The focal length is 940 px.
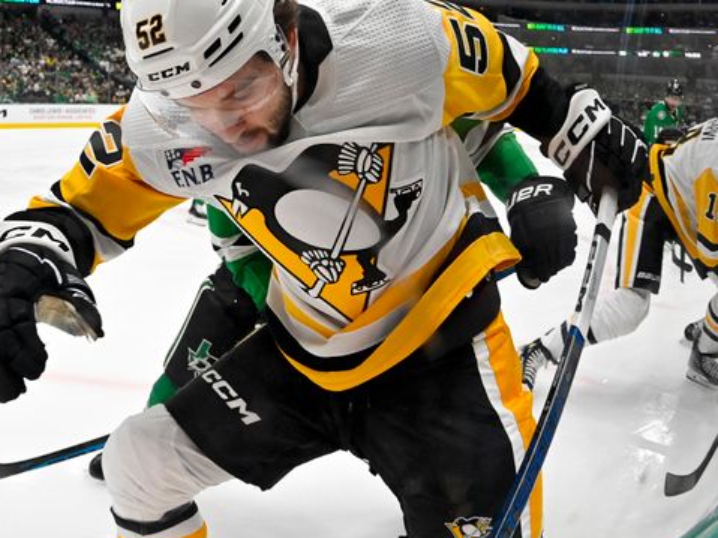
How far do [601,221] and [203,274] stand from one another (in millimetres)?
3351

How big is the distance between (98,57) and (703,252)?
14006 millimetres

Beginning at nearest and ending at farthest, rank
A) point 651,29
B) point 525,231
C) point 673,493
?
point 673,493 → point 651,29 → point 525,231

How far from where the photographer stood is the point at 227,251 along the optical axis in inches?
79.7

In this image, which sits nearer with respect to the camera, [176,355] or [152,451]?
[152,451]

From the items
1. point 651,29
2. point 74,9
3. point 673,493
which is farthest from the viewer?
point 74,9

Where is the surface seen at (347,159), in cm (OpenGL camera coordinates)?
(-2, 14, -123)

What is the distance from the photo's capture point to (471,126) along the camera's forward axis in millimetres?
1586

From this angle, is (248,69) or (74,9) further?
(74,9)

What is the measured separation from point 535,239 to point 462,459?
37 centimetres

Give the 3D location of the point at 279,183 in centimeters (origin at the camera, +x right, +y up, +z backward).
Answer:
(-11, 11, -125)

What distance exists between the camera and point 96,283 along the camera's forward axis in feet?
13.9

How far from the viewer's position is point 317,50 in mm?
1217

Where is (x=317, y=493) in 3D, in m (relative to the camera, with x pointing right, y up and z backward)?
(-0.10, -0.53, -2.25)

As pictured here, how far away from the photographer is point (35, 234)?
1321 millimetres

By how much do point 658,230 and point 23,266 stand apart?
812mm

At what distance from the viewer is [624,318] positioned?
109 centimetres

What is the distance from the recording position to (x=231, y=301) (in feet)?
7.09

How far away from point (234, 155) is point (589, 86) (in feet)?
1.54

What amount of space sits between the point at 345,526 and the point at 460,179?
972 millimetres

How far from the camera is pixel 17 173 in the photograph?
8.48 meters

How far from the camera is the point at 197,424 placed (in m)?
1.40

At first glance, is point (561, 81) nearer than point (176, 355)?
Yes
